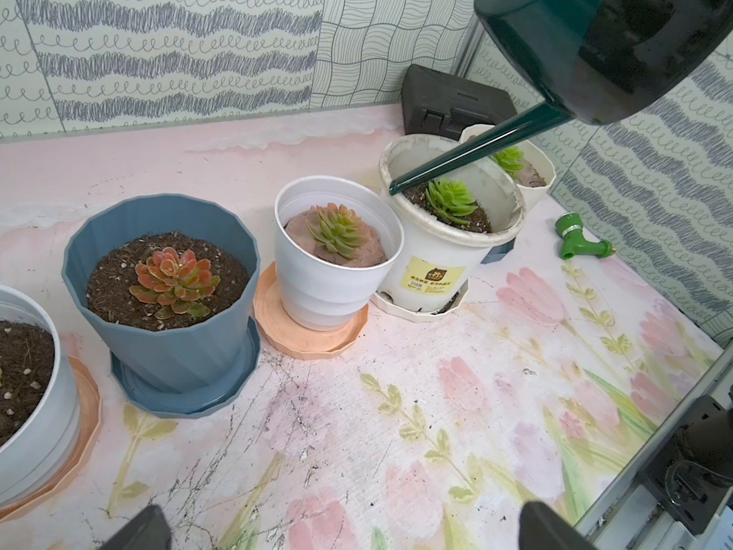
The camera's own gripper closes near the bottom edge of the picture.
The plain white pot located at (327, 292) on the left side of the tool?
Yes.
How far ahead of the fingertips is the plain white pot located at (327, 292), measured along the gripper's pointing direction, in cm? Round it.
Only counting the approach direction, the plain white pot located at (327, 292) is forward of the fingertip plane by 25 centimeters.
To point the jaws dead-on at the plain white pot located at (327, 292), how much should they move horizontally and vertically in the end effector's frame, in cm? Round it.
Aligning the claw with the plain white pot located at (327, 292) in the gripper's frame takes 2 centimeters left and 5 centimeters down.
